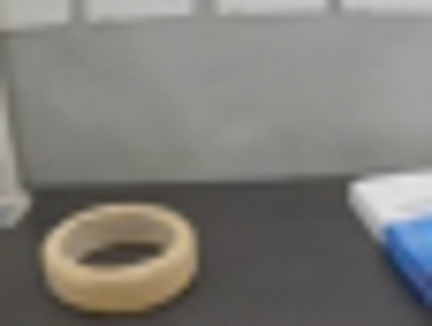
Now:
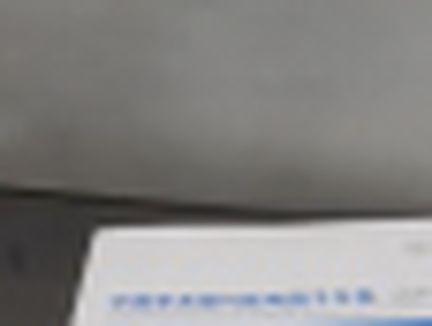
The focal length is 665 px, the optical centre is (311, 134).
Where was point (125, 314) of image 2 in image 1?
[412, 211]
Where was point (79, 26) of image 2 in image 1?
[319, 53]
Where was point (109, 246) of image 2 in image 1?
[370, 189]
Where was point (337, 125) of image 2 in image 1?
out of view
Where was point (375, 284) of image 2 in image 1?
out of view
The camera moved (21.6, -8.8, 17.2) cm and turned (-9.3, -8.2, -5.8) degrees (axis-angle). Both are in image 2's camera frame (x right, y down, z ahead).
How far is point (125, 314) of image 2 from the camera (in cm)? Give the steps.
Match in image 1: (412, 211)
Lens distortion: too large to triangulate
Estimated depth ≈ 27.6 cm
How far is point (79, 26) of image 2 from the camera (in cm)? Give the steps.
Match in image 1: (319, 53)
Lens distortion: too large to triangulate
Estimated depth ≈ 33.7 cm
